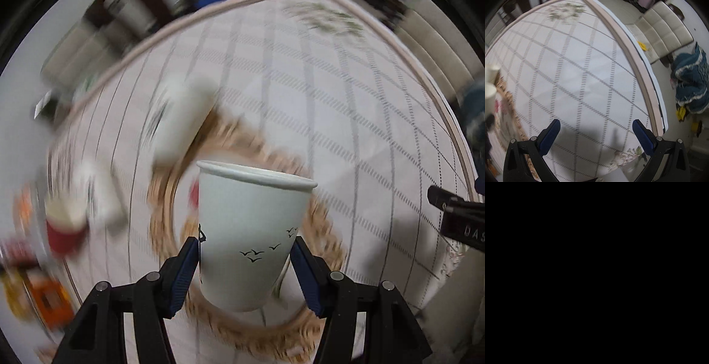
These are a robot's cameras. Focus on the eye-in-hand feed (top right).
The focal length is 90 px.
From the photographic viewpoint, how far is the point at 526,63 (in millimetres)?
152

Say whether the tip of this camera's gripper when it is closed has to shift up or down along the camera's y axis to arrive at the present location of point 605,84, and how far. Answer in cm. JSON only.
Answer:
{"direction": "up", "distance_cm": 5.8}

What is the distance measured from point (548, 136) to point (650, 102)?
0.753ft

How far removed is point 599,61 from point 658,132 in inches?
10.44

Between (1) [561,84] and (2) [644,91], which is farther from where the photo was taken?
(2) [644,91]

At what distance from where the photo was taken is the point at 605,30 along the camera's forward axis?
0.608 ft

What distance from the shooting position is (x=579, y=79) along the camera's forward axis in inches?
6.71

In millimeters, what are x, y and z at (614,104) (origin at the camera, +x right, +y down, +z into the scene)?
(38, 20, 179)

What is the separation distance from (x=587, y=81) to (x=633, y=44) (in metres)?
0.166

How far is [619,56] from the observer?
7.33 inches

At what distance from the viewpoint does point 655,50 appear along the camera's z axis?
553mm

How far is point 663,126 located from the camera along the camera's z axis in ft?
0.660

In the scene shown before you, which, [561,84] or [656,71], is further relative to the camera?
[656,71]

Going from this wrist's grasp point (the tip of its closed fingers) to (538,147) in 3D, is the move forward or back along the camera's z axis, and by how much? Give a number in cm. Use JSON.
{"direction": "back", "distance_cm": 7.4}

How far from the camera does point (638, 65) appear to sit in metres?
0.192

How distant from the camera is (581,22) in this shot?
177 mm

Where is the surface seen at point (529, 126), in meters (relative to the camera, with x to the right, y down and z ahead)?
(-0.156, 0.074, 0.148)

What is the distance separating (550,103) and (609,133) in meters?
0.141

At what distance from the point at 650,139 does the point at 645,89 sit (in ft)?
0.521

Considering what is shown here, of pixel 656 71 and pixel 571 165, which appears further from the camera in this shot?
pixel 656 71

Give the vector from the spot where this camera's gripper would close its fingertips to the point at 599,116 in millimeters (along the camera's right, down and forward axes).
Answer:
(5, 7, 44)

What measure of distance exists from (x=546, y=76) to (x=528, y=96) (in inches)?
2.48

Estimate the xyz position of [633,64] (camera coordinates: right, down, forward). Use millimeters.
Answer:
(93, -77, 191)

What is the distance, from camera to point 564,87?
16.5 cm

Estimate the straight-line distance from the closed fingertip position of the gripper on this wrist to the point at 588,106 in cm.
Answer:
4.7
